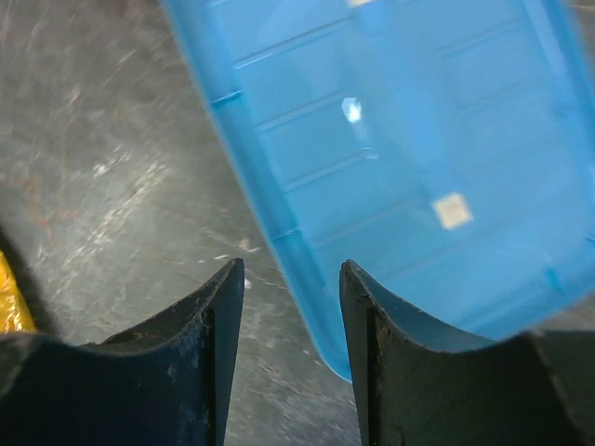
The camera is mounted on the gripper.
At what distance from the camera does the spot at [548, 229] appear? The spot at [548, 229] sits about 10.4 in away.
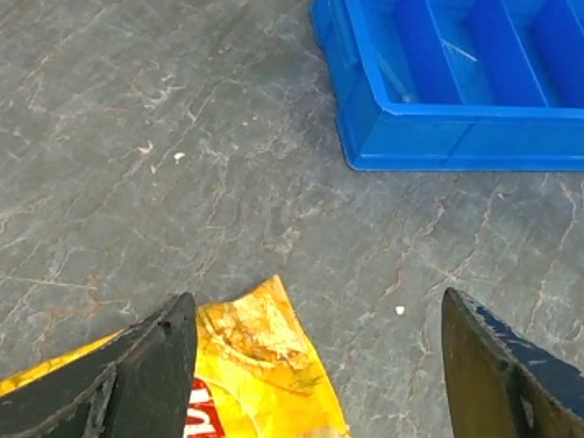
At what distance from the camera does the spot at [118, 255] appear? The spot at [118, 255] sits about 17.5 in away.
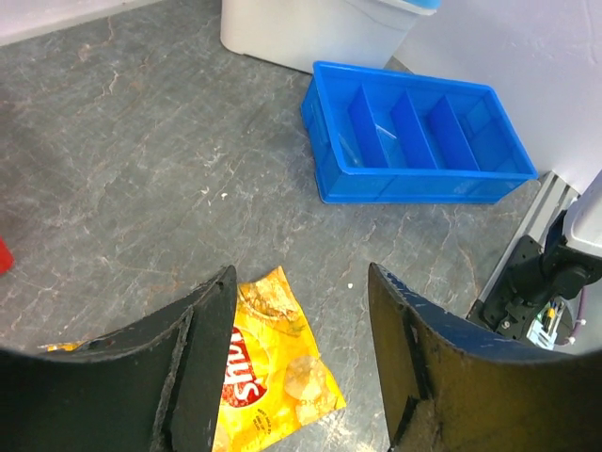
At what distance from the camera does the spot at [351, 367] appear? The spot at [351, 367] sits about 17.1 in away.
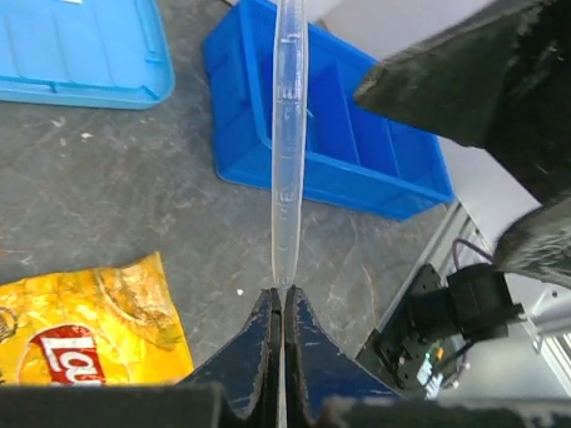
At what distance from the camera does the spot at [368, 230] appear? The spot at [368, 230] sits about 26.3 in away.
